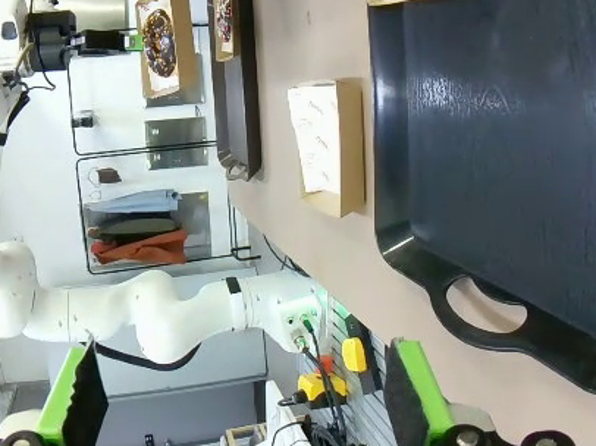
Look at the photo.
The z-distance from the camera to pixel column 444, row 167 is 0.404 m.
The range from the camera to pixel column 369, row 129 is 0.526 m.
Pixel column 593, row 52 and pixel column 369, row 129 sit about 0.292 m from each other.
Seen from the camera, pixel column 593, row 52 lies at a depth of 0.248 m.
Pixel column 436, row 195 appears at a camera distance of 0.419 m.
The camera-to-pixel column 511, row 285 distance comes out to 0.344 m.
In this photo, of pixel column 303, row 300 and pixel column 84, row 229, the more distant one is pixel column 84, row 229.
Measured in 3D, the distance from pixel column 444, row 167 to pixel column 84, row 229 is 4.282 m.
